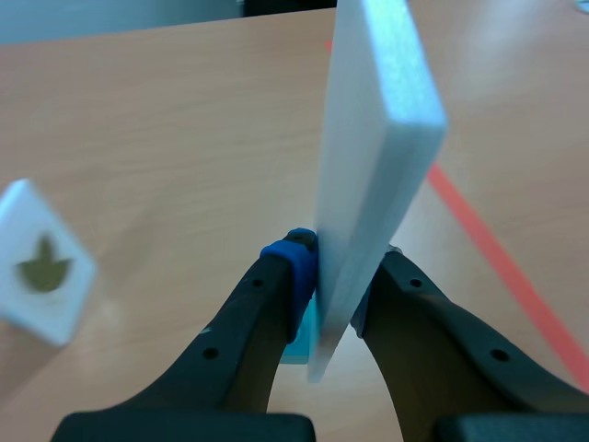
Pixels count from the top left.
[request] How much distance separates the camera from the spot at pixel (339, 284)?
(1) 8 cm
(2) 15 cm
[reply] 1
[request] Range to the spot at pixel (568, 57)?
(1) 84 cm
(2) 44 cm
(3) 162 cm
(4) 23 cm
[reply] 2
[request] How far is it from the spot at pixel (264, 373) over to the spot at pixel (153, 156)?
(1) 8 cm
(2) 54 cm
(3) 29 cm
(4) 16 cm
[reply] 3
